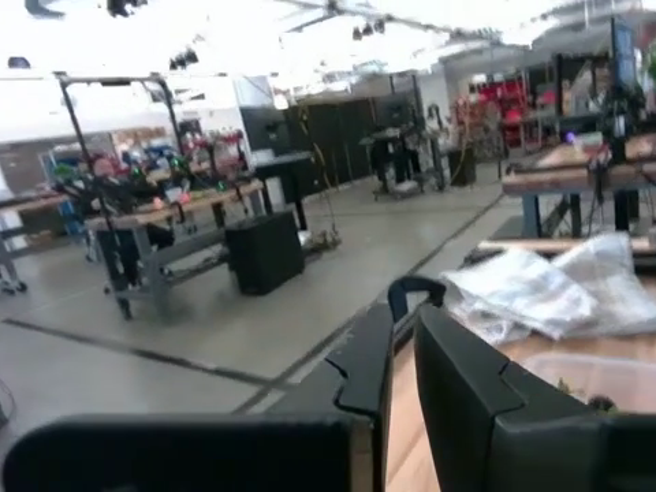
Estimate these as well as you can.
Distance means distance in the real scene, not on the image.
Input: Measure how far point x=23, y=403 and point x=145, y=297 are from each other.
Output: 1.05 m.
Input: Which one is farther, camera-wise: point x=175, y=245 or point x=23, y=403?
Output: Point x=175, y=245.
Input: Point x=567, y=440 and point x=101, y=137: which of them is farther from the lens?
Output: Point x=101, y=137.
Input: Need depth of point x=145, y=297 from the camera.
Output: 3.52 m.
